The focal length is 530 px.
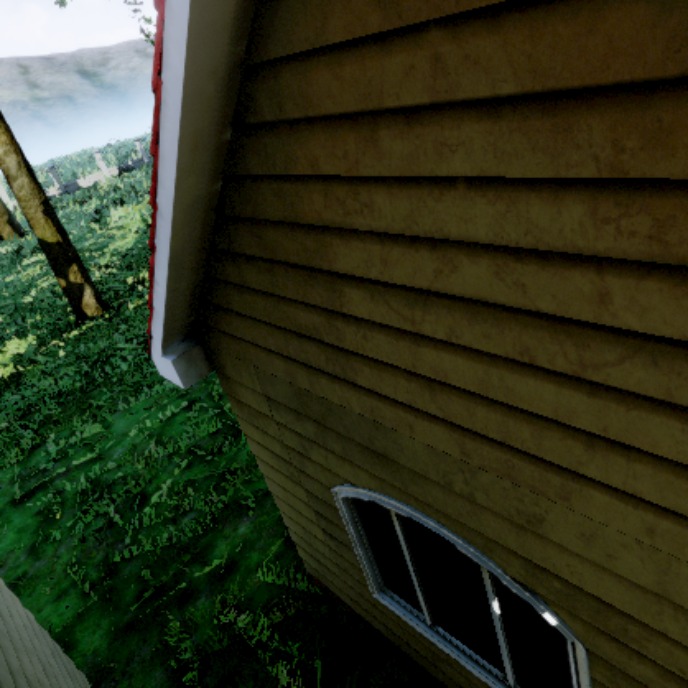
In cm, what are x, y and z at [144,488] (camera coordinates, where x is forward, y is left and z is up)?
(878, 302, -214)

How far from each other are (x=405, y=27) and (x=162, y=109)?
4.22ft

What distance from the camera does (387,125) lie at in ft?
6.10

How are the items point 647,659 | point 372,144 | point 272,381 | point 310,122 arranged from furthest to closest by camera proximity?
point 272,381
point 647,659
point 310,122
point 372,144

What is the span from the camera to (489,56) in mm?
1424

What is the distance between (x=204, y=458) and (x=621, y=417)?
26.0 feet

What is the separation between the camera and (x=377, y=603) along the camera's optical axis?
495 cm

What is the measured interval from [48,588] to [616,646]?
24.0 feet

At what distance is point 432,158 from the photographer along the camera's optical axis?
1.78 meters

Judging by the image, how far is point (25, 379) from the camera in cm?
1303

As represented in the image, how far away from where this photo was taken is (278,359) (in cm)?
372

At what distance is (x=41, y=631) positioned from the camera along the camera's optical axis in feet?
17.8

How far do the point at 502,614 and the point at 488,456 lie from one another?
1.47 m

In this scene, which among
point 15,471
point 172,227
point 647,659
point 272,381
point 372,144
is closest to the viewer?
point 372,144

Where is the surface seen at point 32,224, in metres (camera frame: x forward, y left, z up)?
(14.54, 8.19, 3.28)

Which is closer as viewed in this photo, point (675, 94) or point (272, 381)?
point (675, 94)

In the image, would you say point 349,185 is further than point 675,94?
Yes

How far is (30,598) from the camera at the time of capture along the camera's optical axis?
25.0ft

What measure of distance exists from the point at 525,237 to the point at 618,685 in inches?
97.7

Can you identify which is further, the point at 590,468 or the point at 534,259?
the point at 590,468

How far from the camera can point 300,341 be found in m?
3.33

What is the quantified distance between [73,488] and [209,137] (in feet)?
27.4

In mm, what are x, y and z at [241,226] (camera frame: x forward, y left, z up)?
(3077, 585, 704)
